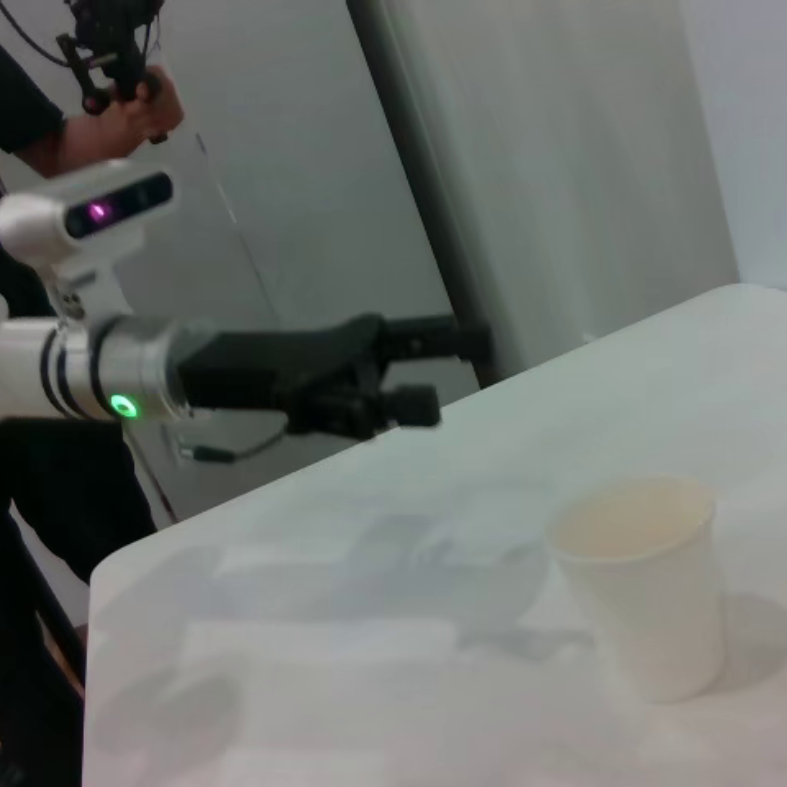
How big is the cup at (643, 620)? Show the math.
Real size ≈ 10.0 cm
Edges: (626, 480), (653, 700)
Size in the image = √((653 - 626)² + (700 - 480)²) = 222 px
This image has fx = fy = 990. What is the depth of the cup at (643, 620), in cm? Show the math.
Distance = focal length × real size / size in the image = 990 × 10.0 / 222 = 44.6 cm
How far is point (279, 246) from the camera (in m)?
2.302
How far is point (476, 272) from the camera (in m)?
2.310
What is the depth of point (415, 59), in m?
2.088
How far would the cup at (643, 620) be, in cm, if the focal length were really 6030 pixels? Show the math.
Distance = focal length × real size / size in the image = 6030 × 10.0 / 222 = 271.6 cm
